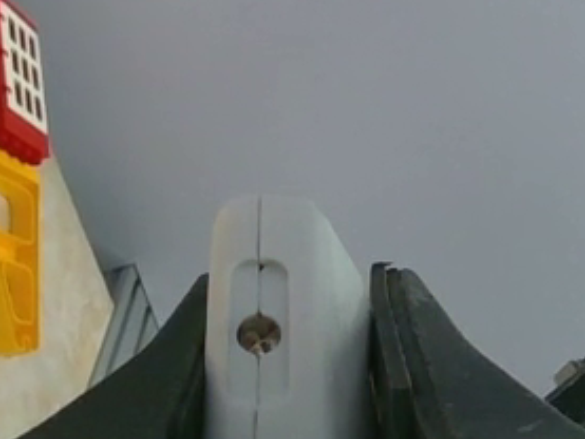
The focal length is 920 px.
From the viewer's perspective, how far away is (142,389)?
97 mm

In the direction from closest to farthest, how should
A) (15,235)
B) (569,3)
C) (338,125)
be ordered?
(15,235) < (569,3) < (338,125)

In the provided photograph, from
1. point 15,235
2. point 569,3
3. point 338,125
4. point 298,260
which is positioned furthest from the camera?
point 338,125

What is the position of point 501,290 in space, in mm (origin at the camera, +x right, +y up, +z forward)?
(184, -61, 803)

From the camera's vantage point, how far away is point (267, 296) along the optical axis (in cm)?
11.0

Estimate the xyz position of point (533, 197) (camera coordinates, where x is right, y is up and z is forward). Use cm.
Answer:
(20.2, 1.9, 76.2)

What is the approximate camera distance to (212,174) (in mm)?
761

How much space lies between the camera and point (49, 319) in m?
0.618

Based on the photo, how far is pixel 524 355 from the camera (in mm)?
832

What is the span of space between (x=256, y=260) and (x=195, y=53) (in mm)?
620

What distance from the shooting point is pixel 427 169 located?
2.471ft

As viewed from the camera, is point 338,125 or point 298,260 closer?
point 298,260

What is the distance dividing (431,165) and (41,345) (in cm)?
34.1

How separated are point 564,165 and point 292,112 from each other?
229 mm

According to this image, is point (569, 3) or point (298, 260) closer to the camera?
point (298, 260)

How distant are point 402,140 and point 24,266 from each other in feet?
1.064

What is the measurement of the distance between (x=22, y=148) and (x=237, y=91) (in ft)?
0.682

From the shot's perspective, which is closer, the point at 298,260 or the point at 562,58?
the point at 298,260

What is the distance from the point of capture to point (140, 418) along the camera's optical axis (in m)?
0.089

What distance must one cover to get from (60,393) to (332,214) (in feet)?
0.908

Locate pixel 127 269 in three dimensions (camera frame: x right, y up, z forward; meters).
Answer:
(-0.143, -0.042, 0.802)

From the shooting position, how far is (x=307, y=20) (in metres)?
0.700

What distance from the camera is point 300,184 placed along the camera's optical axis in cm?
76.4
